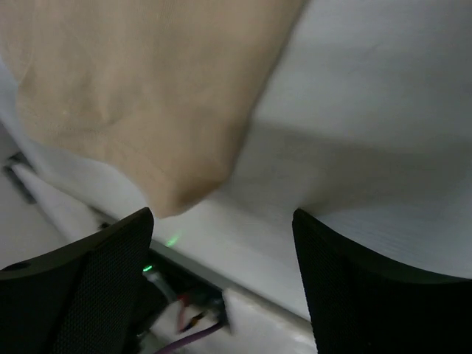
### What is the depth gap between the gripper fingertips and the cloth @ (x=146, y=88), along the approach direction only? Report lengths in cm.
5.1

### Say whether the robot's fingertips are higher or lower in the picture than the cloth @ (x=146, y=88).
lower

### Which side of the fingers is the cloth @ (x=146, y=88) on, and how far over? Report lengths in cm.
left 4.1

